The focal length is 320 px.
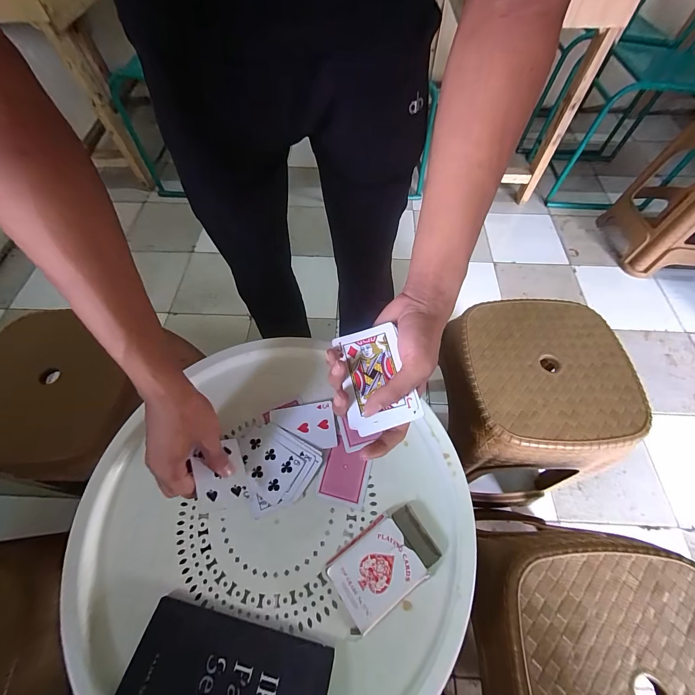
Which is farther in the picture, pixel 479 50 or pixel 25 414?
pixel 25 414

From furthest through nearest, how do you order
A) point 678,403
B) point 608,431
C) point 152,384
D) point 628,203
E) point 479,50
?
1. point 628,203
2. point 678,403
3. point 608,431
4. point 152,384
5. point 479,50

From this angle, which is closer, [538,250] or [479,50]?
[479,50]

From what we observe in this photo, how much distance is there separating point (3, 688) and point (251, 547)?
29.2cm

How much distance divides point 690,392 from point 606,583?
0.958 metres

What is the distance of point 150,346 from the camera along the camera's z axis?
30.3 centimetres

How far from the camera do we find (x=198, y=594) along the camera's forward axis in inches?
13.67

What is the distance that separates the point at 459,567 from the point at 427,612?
0.055 metres

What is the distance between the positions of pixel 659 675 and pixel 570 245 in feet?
4.301

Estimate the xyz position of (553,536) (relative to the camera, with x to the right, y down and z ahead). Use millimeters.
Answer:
(284, 259, 441)

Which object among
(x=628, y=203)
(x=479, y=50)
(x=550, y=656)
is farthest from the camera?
(x=628, y=203)

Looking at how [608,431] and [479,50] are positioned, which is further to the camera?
[608,431]

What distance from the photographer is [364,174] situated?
1.466 feet

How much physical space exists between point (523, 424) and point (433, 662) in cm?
30.8

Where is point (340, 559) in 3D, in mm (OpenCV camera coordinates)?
(-8, 230, 348)

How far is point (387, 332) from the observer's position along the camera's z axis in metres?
0.307

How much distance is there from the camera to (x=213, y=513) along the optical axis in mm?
385

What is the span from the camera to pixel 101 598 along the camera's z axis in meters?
0.338

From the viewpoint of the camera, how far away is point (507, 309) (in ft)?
1.919

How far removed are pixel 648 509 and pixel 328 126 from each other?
115.2 cm

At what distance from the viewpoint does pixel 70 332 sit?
55.4cm

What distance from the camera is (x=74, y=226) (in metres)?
0.256

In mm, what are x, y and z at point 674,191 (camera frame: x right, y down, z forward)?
(1304, -622, 1280)
